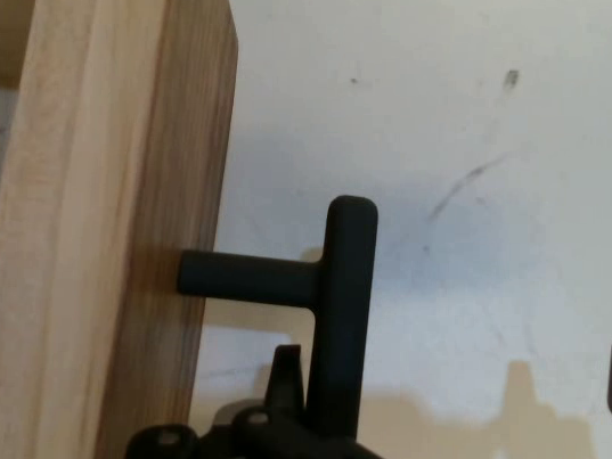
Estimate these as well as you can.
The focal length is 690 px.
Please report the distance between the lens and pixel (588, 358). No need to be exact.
Depth: 25 centimetres.
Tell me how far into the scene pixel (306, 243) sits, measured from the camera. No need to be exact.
I'd say 27 centimetres.
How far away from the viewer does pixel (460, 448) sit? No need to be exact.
Depth: 25 centimetres.
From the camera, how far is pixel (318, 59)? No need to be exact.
28 centimetres or so.
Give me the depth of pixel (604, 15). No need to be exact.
I'd estimate 28 centimetres.
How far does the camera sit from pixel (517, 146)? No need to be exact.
27 centimetres or so.
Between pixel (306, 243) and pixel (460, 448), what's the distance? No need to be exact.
Looks like 10 centimetres.
